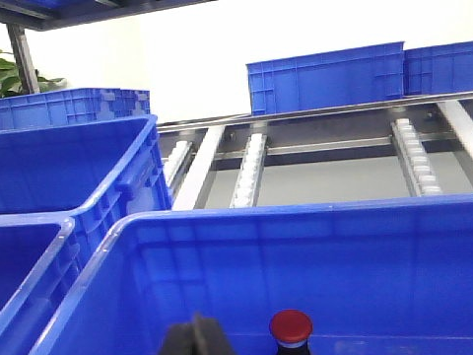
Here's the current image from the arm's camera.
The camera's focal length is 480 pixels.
Prompt: Which of the blue box @ (x=459, y=66) and the red button @ (x=291, y=324) is the camera farther from?
Response: blue box

Prompt: Is the red button @ (x=291, y=324)'s width under 0.3 feet? (Y/N)
Response: Y

Prompt: How distant is the blue crate @ (x=359, y=74) from the blue box @ (x=459, y=66) in feet? Number only.
Response: 1.3

Prompt: camera to the blue crate @ (x=359, y=74) distance pls
Report lengths in feet. Number only.
Response: 4.3

